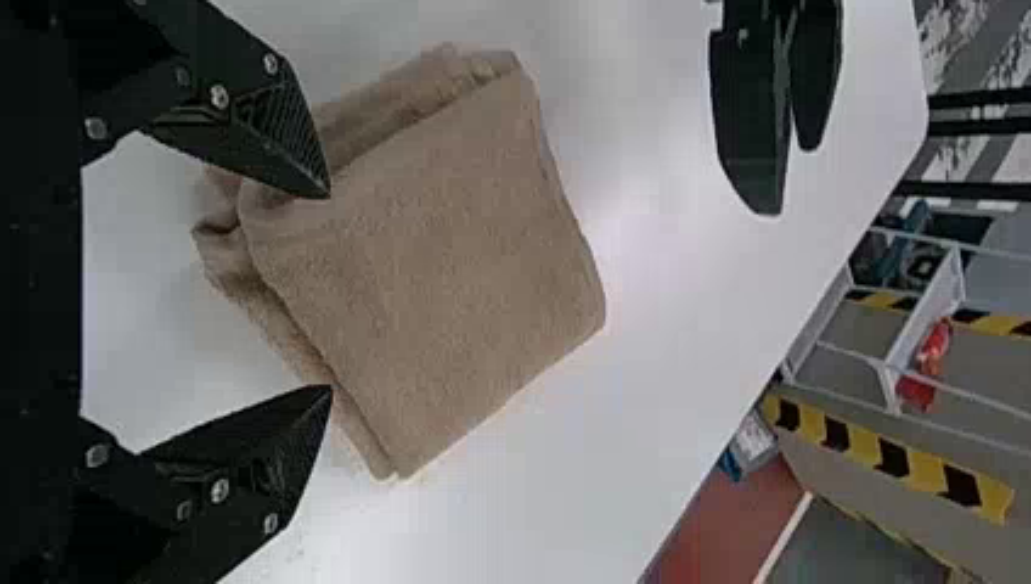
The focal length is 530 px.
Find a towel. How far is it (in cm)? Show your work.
Location: (414, 285)
Edge pixels: (327, 106), (500, 405)
Size in the image = sqrt((500 - 327)^2 + (405 - 106)^2) = 345 px
True size ≈ 20.6 cm
Distance = focal length * true size / size in the image = 530 * 20.6 / 345 = 31.6 cm
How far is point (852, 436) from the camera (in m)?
1.916
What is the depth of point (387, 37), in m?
0.292
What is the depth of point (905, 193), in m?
1.903
